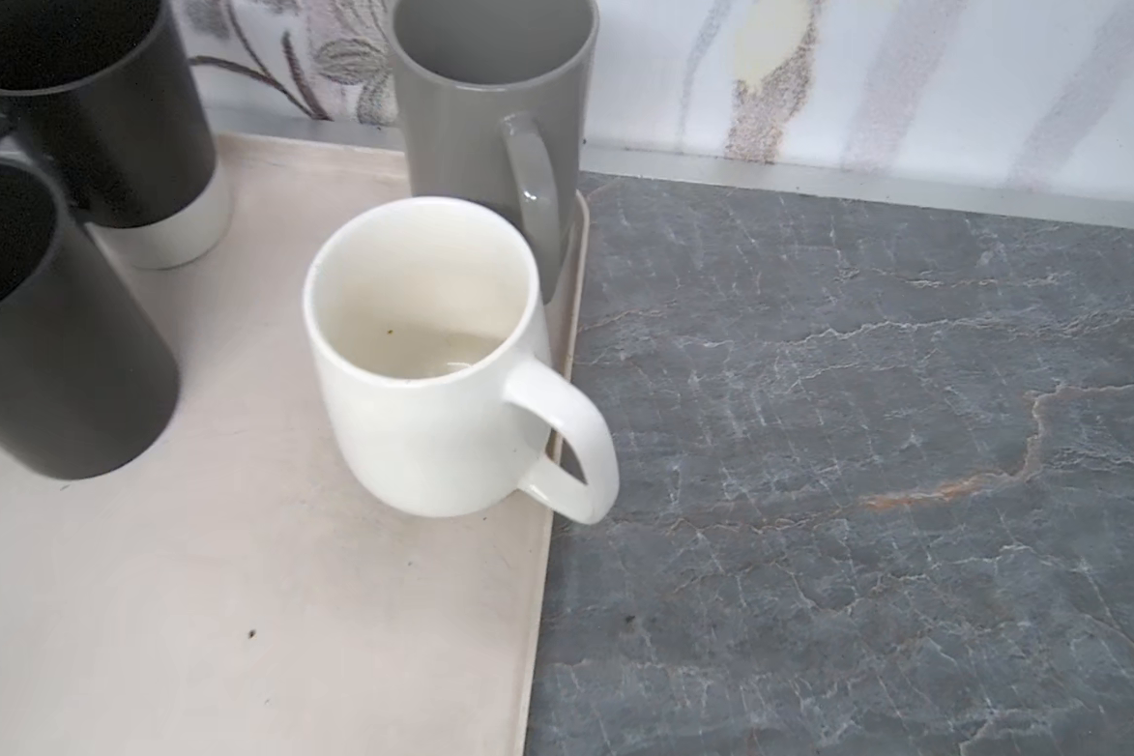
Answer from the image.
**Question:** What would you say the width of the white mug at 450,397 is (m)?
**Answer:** 0.083m.

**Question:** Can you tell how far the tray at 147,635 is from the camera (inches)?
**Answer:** 10.3in.

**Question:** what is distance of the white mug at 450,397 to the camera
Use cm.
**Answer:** 21.1cm.

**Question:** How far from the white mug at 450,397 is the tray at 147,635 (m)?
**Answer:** 0.159m.

